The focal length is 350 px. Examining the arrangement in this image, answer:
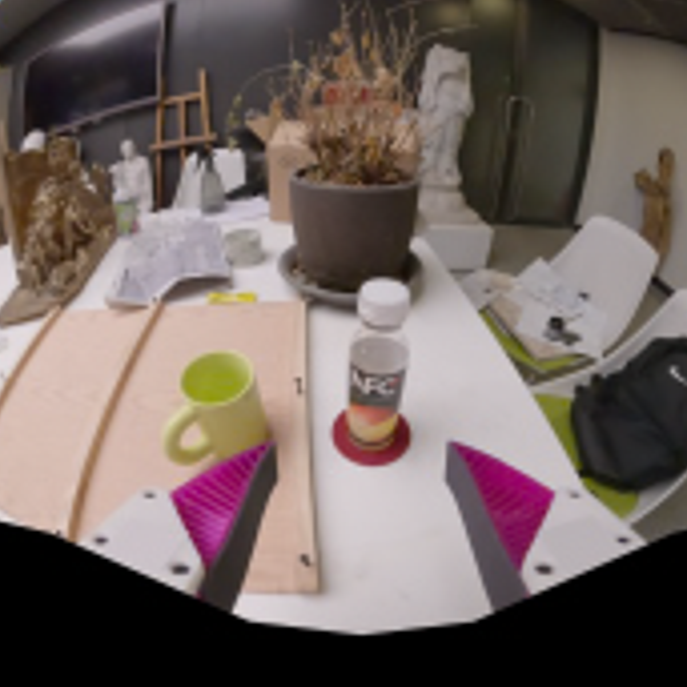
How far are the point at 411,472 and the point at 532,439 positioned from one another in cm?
16.0

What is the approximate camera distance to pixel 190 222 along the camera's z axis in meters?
0.864

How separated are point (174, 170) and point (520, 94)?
115.90 inches

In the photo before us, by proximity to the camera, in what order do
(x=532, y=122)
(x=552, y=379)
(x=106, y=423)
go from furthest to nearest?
1. (x=532, y=122)
2. (x=552, y=379)
3. (x=106, y=423)

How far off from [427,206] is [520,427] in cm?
203.4

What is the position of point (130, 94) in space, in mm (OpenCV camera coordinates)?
(-1536, -1671, 1596)

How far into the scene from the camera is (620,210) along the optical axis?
8.116ft

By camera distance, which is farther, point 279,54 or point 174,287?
point 279,54

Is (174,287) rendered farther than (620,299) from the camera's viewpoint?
No

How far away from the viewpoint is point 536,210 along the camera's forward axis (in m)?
2.959

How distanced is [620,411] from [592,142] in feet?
11.455

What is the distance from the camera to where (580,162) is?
2644 millimetres

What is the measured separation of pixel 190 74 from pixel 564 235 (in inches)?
146.33

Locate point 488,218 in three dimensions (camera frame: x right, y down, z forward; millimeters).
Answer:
(1359, -1161, 2963)

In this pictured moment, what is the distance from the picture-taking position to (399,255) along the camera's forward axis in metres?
0.584

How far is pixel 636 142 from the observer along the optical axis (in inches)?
77.54

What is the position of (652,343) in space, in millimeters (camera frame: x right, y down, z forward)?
(786, 21, 629)

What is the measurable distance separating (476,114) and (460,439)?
2.940 m

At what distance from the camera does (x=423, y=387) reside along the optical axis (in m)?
0.449

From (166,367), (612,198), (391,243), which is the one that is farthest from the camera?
(612,198)

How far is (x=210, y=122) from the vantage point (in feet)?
6.429

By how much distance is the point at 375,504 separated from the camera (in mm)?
324
